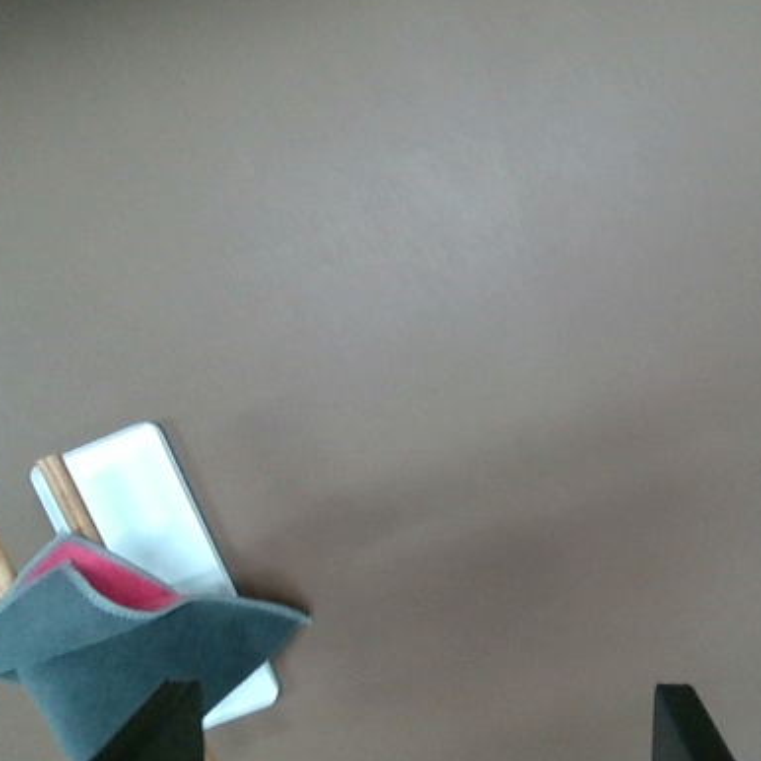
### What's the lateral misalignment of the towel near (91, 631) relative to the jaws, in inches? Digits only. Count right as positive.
-8.7

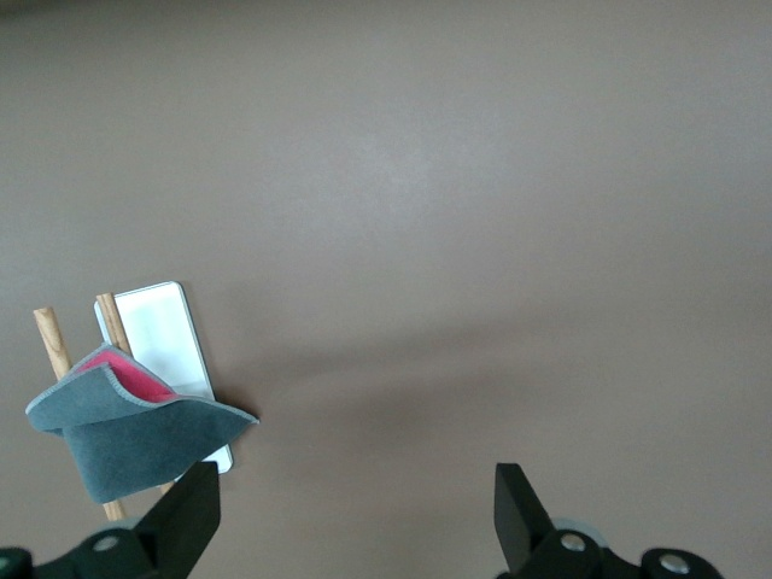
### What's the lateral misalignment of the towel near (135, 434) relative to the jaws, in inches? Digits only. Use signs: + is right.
-9.3

